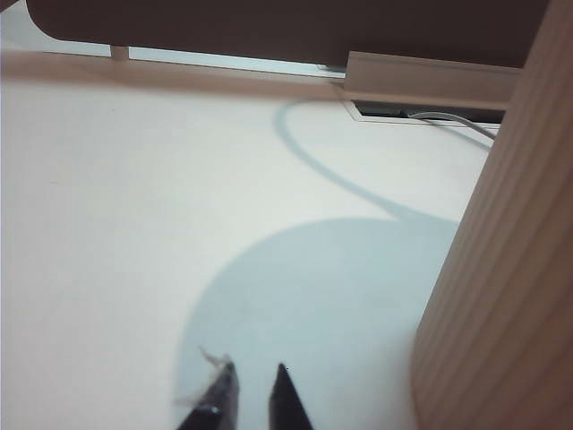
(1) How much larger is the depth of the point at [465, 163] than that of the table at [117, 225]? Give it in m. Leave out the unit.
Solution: 0.16
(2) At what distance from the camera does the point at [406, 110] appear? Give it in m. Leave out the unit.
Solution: 0.58
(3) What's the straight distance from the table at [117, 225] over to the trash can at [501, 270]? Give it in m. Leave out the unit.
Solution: 0.26
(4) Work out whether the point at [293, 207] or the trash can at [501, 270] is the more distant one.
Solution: point at [293, 207]
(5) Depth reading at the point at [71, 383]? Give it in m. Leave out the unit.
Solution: 0.21
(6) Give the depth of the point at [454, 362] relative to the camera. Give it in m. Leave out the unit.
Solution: 0.18
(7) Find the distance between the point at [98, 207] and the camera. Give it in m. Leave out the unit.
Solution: 0.31
